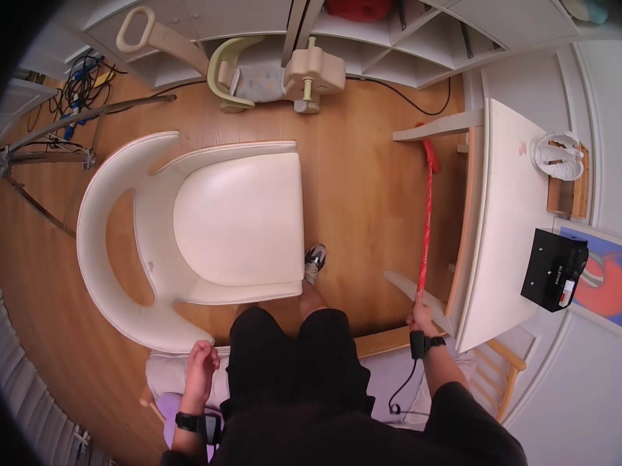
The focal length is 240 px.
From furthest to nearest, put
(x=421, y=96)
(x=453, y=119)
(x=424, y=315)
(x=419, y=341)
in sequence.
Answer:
(x=421, y=96) > (x=453, y=119) > (x=424, y=315) > (x=419, y=341)

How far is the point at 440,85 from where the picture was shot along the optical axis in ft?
3.835

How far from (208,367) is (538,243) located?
1238mm

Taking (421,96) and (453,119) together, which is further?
(421,96)

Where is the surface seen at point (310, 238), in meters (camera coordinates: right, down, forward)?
(-0.002, 0.029, 1.310)

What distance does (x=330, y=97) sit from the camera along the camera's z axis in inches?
43.98

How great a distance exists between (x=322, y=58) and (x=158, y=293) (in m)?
0.948

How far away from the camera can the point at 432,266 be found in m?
1.465

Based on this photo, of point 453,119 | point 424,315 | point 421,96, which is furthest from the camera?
point 421,96

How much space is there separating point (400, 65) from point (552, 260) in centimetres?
134.7

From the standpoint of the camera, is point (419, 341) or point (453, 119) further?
point (453, 119)

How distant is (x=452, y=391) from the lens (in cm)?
29.2

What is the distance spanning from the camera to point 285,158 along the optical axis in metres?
0.742

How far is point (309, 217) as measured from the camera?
1.267 metres

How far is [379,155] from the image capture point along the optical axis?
1.231m

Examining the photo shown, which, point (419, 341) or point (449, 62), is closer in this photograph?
point (419, 341)

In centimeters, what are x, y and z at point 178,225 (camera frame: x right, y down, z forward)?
(-45.5, -3.1, 72.8)

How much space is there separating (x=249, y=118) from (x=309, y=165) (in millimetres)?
403

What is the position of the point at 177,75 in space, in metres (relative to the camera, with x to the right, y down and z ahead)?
(-0.706, -0.803, 0.887)

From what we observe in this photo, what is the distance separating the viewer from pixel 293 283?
0.827m

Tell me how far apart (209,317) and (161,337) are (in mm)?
771

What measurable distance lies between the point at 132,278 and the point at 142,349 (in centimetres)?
61.5

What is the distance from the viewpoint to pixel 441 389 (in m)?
0.303
